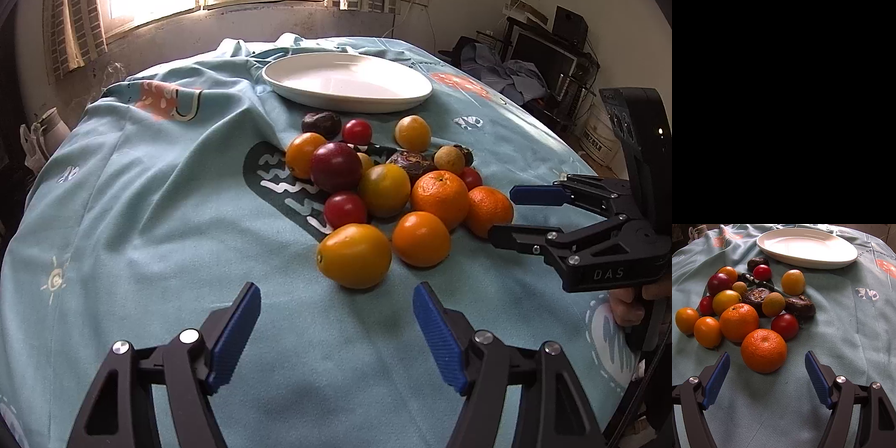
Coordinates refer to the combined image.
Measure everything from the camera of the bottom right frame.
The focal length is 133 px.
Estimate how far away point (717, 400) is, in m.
0.110
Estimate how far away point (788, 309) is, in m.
0.151
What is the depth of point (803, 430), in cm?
8.5
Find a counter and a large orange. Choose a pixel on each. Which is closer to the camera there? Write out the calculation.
Counter: pixel (866, 329), depth ~ 14.3 cm
Large orange: pixel (763, 350), depth ~ 11.4 cm
Depths: 11.4 < 14.3
Answer: large orange
